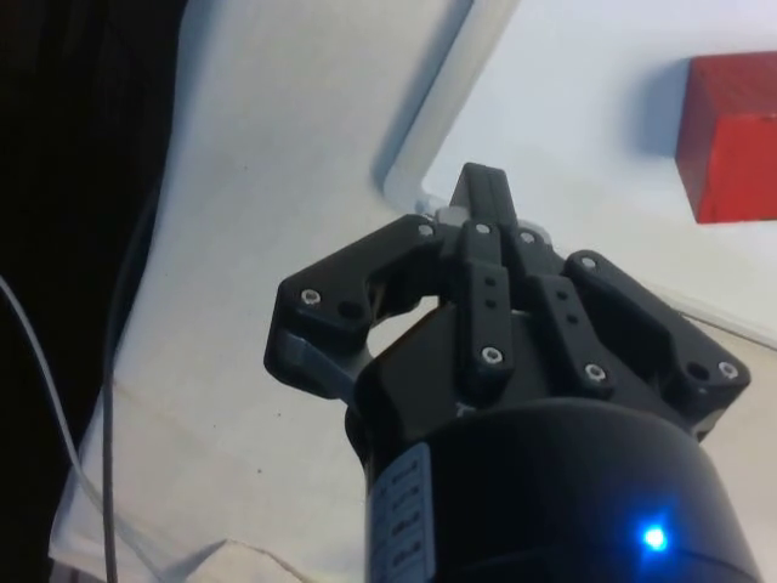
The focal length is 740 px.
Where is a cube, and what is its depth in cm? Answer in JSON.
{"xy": [731, 139], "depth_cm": 27.5}
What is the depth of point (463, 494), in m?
0.110
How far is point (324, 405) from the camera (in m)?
0.494
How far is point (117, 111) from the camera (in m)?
1.112
